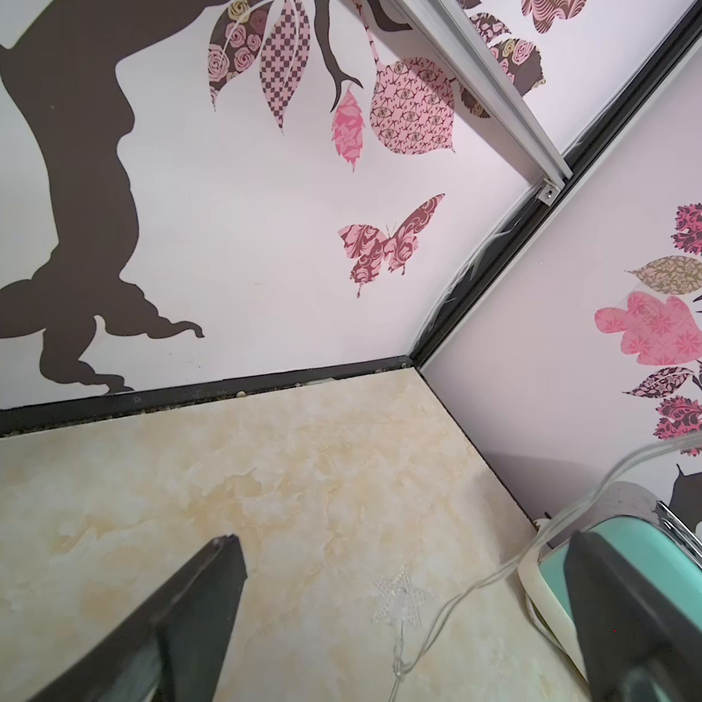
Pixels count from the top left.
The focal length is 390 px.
what correction lines the end effector up with the star seen at (403, 598)? horizontal and vertical
Measure in cm. Roughly is fine. Answer: 0 cm right / 34 cm down.
Report the distance the star seen at (403, 598) lies ahead of the fingertips along the gripper's heading. Measure in cm. Roughly is fine. Answer: ~20 cm.
